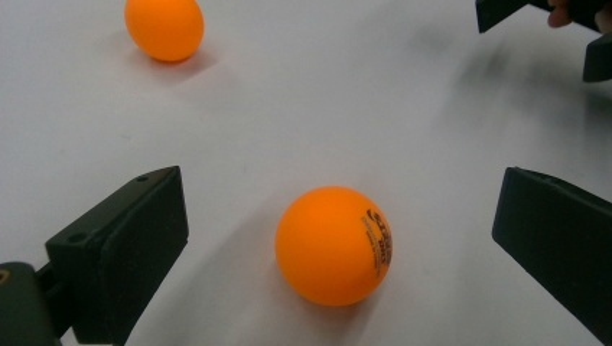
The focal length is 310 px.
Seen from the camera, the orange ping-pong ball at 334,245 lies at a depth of 93 millimetres.
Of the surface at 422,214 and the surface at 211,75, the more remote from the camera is the surface at 211,75.
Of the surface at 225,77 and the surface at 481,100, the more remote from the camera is the surface at 481,100.
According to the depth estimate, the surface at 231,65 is 191 millimetres from the camera.
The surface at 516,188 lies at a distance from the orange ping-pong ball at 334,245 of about 53 millimetres.
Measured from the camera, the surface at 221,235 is 125 millimetres away.
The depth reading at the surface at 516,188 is 85 millimetres.
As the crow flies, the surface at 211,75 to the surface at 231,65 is 16 millimetres.
